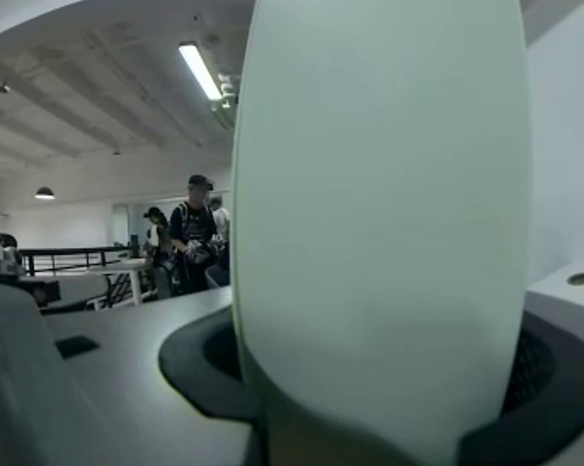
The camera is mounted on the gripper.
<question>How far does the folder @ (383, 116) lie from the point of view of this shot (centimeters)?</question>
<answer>5.0</answer>
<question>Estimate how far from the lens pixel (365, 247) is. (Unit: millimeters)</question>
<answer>59</answer>
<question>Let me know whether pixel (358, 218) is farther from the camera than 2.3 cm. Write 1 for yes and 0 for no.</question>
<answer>1</answer>
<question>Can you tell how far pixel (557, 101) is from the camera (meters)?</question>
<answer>0.313</answer>
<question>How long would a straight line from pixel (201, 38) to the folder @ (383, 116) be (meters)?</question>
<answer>3.053</answer>
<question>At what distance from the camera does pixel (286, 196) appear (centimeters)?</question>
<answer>6.3</answer>
